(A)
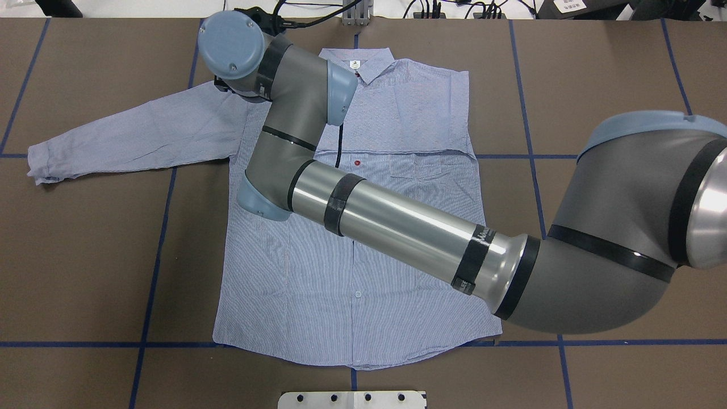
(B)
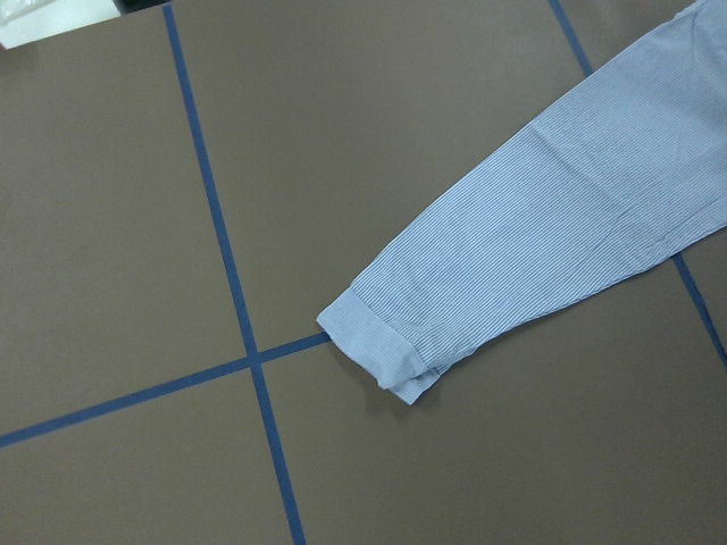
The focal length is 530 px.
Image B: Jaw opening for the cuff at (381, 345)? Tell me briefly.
About 4.3 cm.
